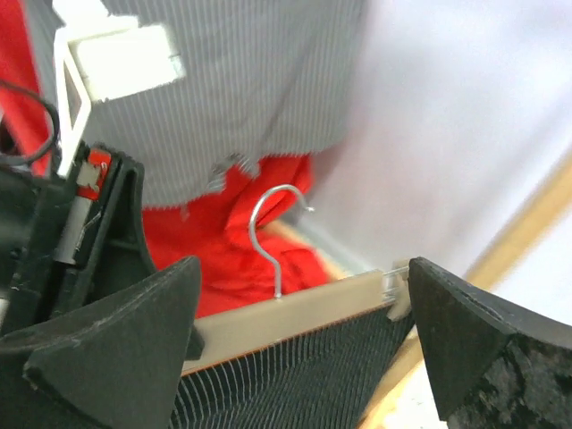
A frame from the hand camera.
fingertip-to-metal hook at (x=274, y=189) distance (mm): 438
